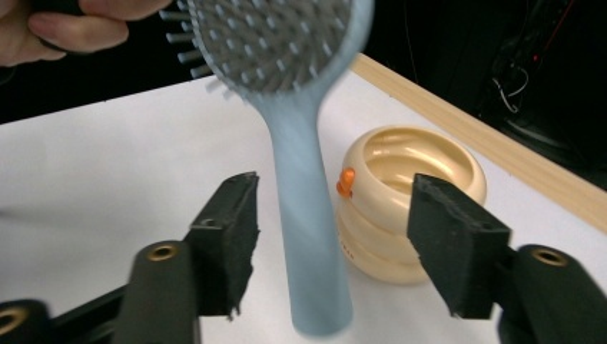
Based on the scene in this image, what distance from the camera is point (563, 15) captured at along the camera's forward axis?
4.175 ft

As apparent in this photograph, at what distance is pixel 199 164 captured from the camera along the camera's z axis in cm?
36.2

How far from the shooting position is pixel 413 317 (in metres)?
0.240

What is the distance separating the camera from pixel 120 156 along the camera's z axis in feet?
1.203

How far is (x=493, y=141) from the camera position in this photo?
0.432 m

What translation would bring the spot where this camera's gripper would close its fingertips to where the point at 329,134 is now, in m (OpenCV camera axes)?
(0.026, -0.056, 0.293)

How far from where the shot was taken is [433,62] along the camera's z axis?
4.341 ft

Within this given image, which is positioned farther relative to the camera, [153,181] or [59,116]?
[59,116]

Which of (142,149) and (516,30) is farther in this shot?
(516,30)

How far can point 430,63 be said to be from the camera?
1332 millimetres

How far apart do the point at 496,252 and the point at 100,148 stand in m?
0.425

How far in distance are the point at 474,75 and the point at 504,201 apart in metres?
1.114

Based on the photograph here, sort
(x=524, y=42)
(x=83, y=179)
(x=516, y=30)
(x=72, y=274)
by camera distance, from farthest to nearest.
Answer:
(x=524, y=42), (x=516, y=30), (x=83, y=179), (x=72, y=274)

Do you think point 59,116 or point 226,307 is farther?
point 59,116

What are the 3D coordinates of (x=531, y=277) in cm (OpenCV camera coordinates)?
(4.3, 2.0, 5.9)

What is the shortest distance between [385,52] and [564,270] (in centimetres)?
134.5

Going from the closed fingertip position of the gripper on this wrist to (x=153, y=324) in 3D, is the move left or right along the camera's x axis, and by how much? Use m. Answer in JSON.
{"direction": "left", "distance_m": 0.032}

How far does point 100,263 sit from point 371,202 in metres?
0.238

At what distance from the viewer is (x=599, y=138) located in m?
1.212

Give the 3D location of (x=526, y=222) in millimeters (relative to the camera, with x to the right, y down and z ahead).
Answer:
(222, 51, 307)

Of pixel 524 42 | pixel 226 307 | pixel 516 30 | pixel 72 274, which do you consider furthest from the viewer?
pixel 524 42

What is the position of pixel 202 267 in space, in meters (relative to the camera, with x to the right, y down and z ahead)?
(-0.023, 0.022, 0.071)

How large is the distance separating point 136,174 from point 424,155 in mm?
301

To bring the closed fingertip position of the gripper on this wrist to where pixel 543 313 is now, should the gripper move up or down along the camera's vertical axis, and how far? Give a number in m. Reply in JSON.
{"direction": "down", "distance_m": 0.017}

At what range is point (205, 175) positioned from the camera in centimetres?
34.8

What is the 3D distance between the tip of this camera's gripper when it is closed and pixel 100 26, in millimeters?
149

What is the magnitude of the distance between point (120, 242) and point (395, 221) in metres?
0.244
